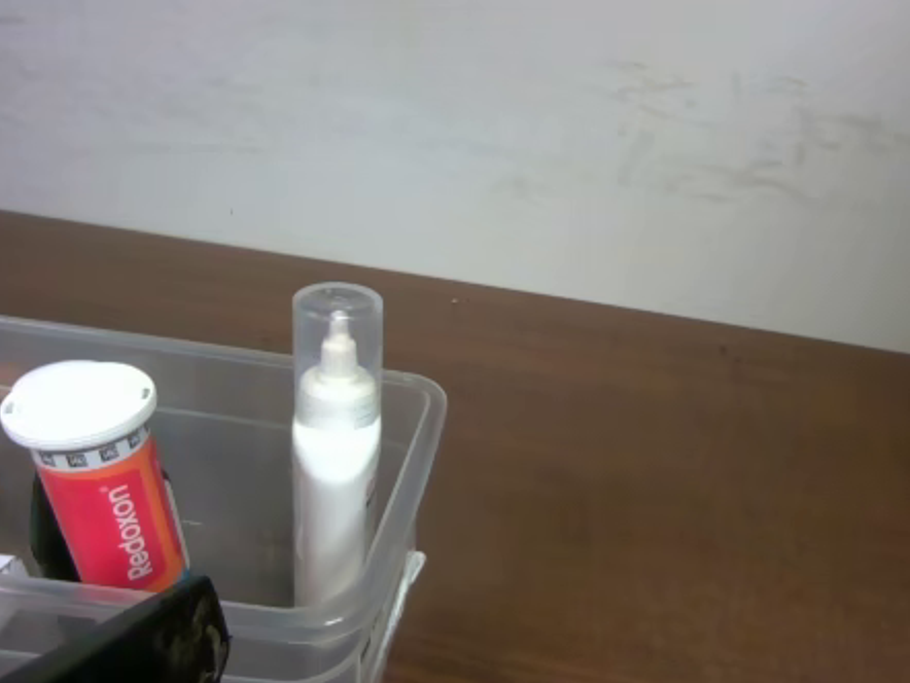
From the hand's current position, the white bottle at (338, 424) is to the left.
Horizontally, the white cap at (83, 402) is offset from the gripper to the left.
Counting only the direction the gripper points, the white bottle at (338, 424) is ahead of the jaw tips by 0.133m.
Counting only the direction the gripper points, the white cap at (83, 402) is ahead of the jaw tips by 0.087m.
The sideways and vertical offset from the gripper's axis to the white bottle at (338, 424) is 0.073m left and 0.044m down.
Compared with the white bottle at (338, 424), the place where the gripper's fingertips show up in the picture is lower.
